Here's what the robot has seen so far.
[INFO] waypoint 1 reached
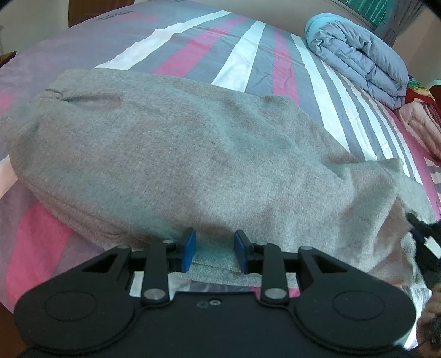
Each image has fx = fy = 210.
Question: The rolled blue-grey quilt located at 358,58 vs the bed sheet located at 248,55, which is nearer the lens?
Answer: bed sheet

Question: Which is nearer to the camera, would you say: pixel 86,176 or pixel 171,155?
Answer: pixel 86,176

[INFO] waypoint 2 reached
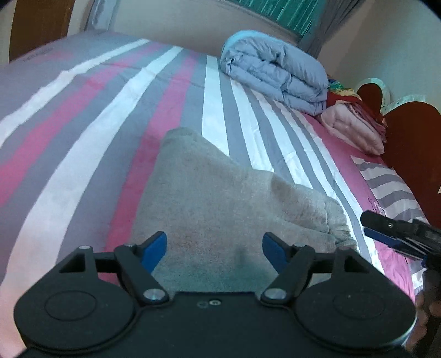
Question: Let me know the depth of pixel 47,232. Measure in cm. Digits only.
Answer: 15.6

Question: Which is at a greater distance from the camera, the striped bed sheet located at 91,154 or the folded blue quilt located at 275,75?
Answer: folded blue quilt

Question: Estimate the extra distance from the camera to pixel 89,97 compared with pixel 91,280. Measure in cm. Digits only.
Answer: 28.6

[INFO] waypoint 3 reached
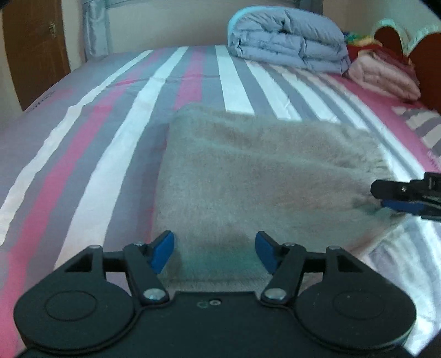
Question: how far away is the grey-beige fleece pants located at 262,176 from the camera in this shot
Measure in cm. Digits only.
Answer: 21.4

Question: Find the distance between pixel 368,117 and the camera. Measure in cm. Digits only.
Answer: 43.0

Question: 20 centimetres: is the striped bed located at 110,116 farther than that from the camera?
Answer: yes

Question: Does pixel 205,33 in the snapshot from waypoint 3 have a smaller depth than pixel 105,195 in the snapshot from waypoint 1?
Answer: no

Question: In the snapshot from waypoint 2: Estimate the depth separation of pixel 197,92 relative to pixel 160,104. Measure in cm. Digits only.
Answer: 11.6

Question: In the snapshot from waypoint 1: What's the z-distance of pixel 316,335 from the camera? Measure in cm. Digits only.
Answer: 3.9

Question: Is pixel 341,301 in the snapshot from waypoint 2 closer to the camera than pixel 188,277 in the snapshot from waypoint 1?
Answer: yes

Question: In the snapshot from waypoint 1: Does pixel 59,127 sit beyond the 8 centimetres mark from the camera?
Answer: yes

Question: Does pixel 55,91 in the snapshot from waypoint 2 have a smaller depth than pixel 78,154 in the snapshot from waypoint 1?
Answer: no

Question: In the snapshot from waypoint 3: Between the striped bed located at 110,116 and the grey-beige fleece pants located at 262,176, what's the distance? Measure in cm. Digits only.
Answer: 35.6

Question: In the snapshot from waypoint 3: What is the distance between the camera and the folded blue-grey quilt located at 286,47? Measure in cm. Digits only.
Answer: 64.6

